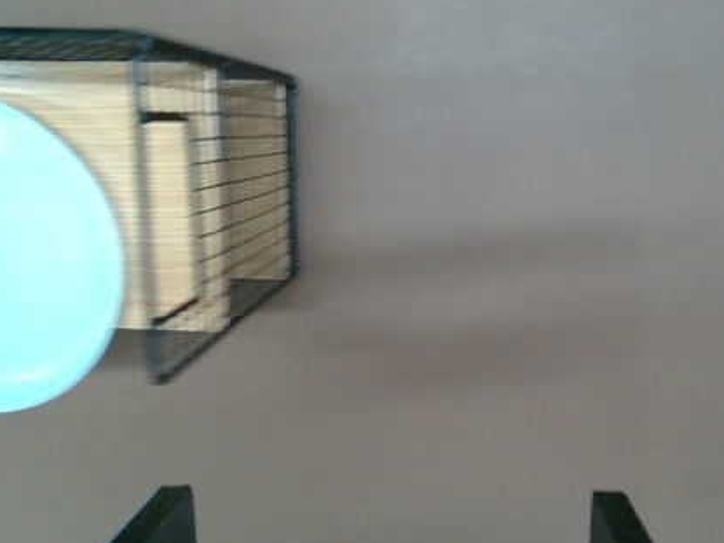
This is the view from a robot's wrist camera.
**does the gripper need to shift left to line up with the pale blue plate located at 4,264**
Yes.

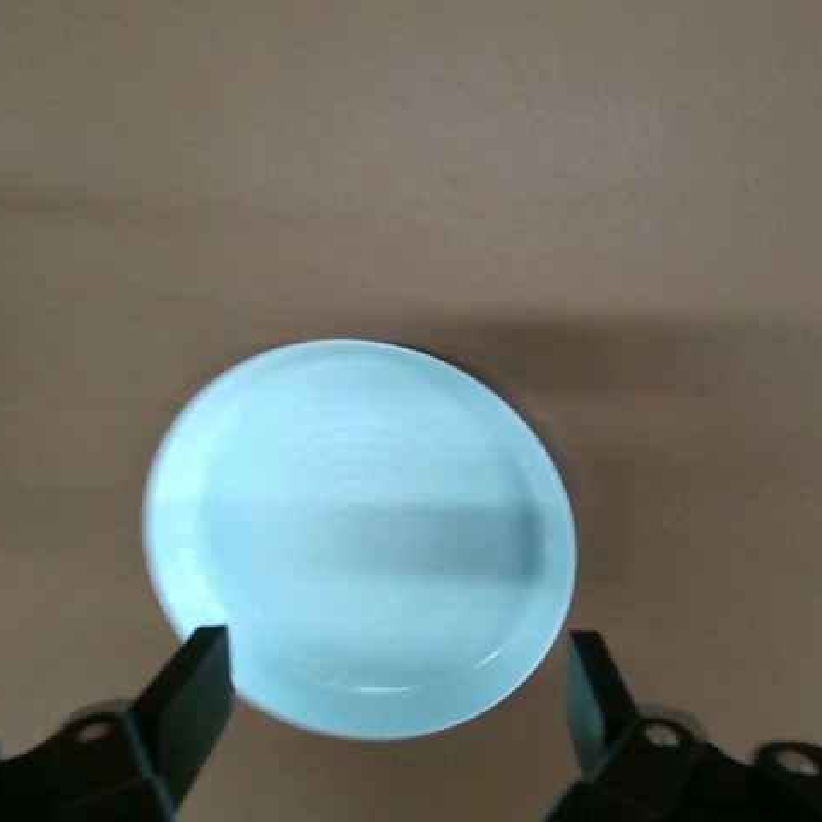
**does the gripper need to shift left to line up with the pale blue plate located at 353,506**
Yes.

